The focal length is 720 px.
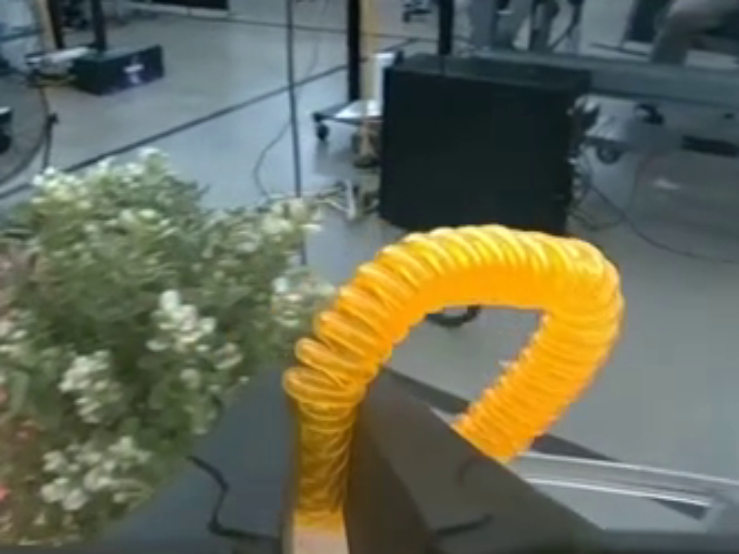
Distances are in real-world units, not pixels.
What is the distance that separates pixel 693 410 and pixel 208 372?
5.946ft

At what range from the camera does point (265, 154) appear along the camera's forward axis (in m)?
3.244

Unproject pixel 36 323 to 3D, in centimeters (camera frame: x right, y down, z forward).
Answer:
(-11.7, 1.7, 23.9)

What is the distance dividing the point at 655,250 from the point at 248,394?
2.594 metres

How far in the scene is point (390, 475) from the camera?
75 millimetres

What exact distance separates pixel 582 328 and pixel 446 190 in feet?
7.860

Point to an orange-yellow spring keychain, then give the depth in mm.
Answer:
[455,341], 2023 mm

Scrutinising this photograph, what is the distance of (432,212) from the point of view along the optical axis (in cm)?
252.0

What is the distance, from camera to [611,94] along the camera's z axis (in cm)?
248.4

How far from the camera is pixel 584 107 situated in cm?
233.6

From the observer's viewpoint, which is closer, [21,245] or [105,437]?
[105,437]

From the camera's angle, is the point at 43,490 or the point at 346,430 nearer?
the point at 346,430

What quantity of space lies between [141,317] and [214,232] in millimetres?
44

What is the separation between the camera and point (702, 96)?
2.396 metres

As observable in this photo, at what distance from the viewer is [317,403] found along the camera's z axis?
91 millimetres

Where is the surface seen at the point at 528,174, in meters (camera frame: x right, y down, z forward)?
(0.475, -0.315, 2.340)

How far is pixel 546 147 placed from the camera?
7.510ft

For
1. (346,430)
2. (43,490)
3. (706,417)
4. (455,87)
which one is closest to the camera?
(346,430)
